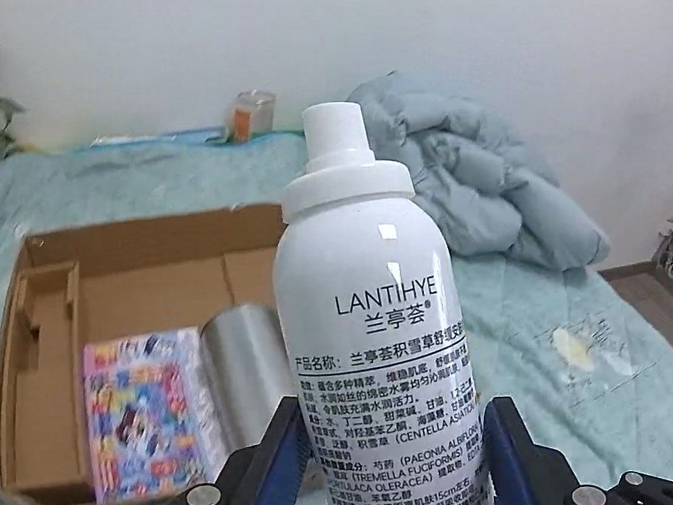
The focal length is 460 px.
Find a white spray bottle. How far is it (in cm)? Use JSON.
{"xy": [362, 272], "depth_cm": 9.6}
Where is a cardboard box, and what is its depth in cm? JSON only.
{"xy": [99, 282], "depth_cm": 59.0}
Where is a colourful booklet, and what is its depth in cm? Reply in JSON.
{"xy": [149, 408], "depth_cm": 43.0}
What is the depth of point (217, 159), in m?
0.956
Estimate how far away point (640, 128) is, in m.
1.913
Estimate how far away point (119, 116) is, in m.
0.946
